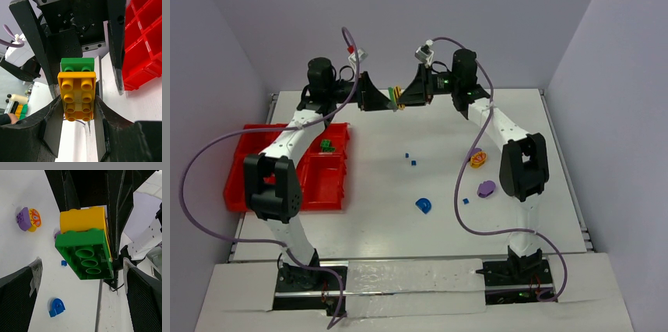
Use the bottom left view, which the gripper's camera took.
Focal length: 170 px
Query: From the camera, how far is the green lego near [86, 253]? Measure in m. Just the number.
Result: 0.119
